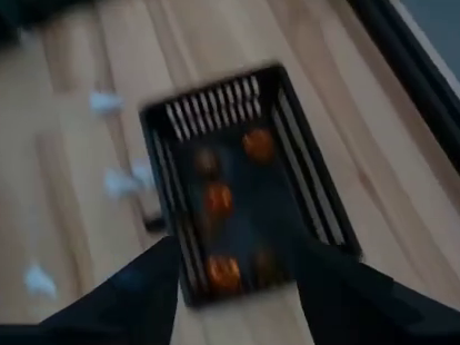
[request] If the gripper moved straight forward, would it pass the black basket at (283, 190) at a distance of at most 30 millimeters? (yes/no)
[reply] No
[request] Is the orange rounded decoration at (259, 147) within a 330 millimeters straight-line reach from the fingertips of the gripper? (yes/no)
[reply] Yes
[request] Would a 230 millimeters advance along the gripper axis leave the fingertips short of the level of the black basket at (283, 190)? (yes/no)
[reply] No
